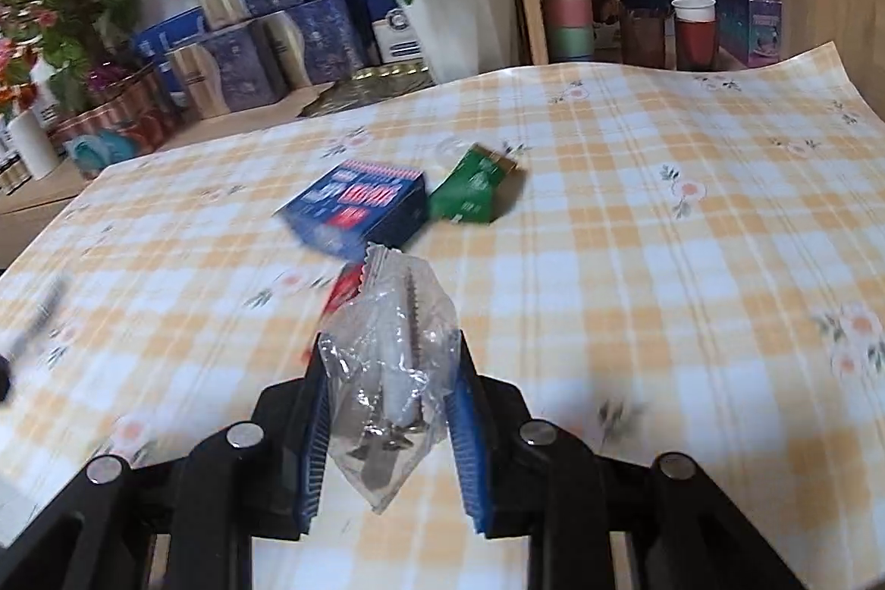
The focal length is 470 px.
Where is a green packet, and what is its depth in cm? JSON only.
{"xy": [472, 186], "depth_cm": 34.6}
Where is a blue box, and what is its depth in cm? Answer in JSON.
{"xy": [361, 205], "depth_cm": 34.3}
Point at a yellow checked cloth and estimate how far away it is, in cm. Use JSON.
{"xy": [691, 316], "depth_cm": 23.2}
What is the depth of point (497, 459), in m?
0.074
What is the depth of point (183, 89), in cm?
88.4
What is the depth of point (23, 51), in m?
0.856
